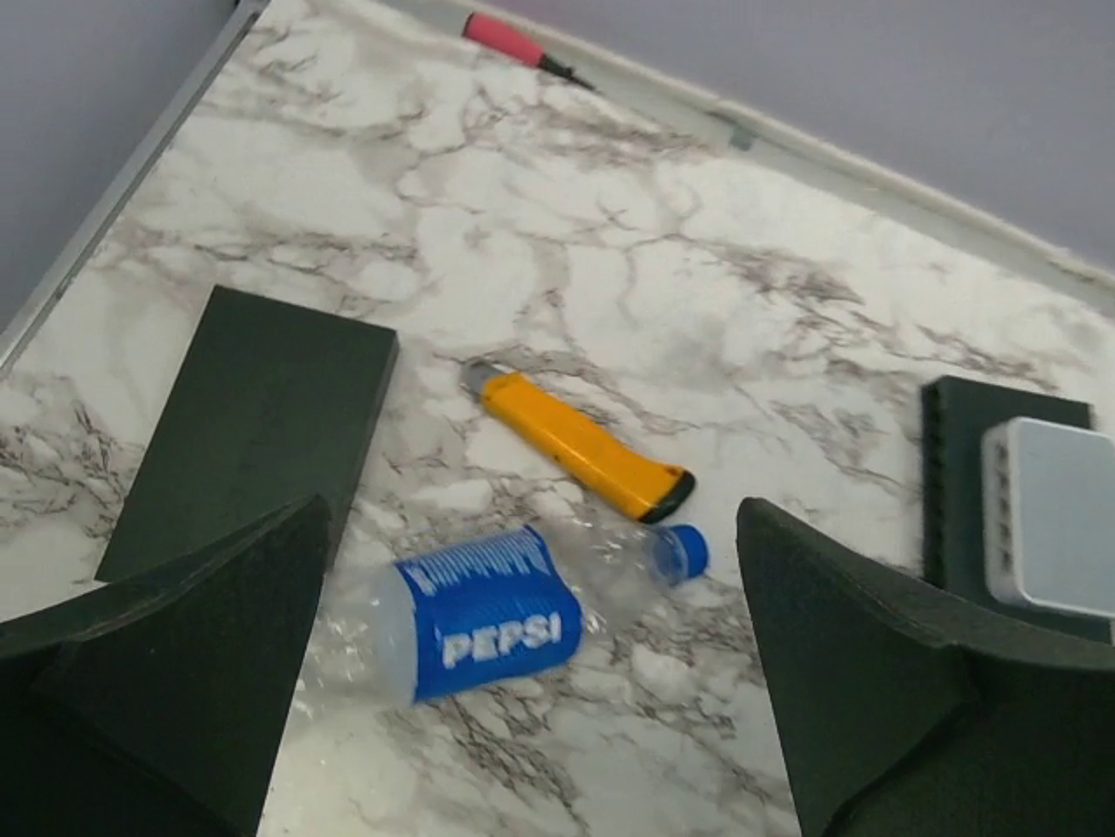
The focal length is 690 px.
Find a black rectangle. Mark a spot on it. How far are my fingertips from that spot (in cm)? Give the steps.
Where the fingertips would meet: pixel (532, 513), depth ~ 14.9 cm
Black rectangle: pixel (269, 417), depth ~ 34.7 cm
Forward = object depth - fingertip depth = 34.7 - 14.9 = 19.8 cm
Right of the fingertips ~ -14.3 cm
Down from the fingertips ~ -2.4 cm
Straight-line distance = sqrt(forward**2 + right**2 + down**2) = sqrt(19.8**2 + (-14.3)**2 + (-2.4)**2) = 24.5 cm
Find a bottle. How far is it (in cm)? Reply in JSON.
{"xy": [471, 614], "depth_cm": 28.2}
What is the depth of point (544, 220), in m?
0.43
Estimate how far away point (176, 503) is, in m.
0.33
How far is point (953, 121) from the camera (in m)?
0.44
